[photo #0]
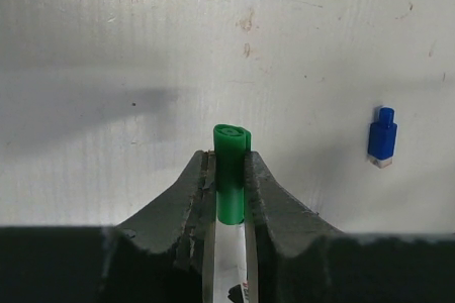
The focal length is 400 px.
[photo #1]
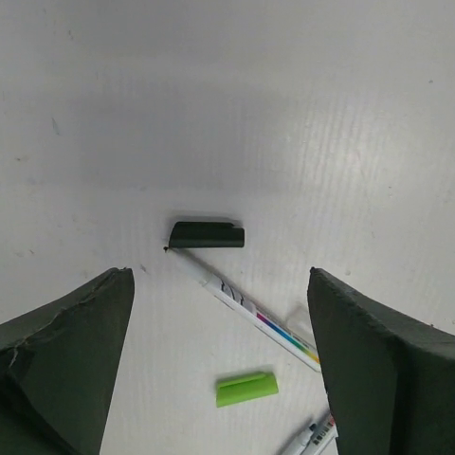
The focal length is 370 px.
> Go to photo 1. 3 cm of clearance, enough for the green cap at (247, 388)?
yes
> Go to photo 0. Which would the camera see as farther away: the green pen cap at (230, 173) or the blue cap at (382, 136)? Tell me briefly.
It's the blue cap.
